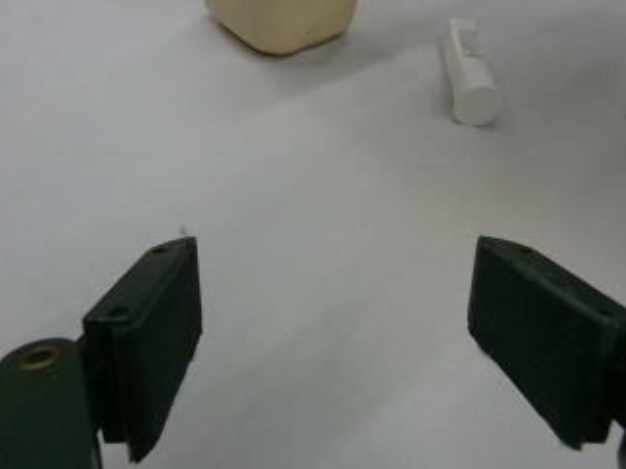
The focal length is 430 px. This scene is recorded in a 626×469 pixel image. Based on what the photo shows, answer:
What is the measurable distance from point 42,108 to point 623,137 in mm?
340

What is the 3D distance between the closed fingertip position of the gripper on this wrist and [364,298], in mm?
68

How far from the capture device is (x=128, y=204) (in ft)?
0.62

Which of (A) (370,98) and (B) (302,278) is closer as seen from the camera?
(B) (302,278)

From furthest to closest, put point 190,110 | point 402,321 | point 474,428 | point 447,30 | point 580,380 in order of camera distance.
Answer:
1. point 447,30
2. point 190,110
3. point 402,321
4. point 474,428
5. point 580,380

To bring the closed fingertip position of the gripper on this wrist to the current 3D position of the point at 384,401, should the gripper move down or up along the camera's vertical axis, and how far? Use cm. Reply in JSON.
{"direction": "down", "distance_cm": 5.3}

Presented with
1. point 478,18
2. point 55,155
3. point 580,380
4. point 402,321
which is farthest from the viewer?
point 478,18

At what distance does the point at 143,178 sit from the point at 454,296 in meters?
0.15

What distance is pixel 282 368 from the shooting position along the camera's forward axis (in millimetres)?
156

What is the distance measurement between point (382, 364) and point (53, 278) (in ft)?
0.44

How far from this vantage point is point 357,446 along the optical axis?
0.469ft

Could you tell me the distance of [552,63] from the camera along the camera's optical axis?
31.2 cm

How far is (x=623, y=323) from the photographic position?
66mm

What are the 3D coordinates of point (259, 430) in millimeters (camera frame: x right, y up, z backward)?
(-18, -66, -142)

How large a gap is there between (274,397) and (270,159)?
0.12 meters

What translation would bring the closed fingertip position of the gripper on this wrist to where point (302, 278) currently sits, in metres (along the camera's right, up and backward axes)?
(-0.011, -0.011, -0.065)

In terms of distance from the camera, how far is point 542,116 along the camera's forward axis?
0.889 ft

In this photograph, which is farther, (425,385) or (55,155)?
(55,155)

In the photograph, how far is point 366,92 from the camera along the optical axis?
0.26m

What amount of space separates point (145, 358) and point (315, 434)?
0.301 ft

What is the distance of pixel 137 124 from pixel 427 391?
19.0 cm

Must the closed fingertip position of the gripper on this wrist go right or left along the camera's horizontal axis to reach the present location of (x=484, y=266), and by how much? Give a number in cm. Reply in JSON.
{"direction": "right", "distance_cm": 3.1}

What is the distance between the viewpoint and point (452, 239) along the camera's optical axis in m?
0.20

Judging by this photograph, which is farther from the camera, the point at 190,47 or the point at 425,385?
the point at 190,47

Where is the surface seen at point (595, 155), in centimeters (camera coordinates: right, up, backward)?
(16.7, 4.7, -25.4)

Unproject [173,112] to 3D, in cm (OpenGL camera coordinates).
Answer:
(-7.7, 6.7, -23.1)

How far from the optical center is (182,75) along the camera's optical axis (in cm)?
25.2
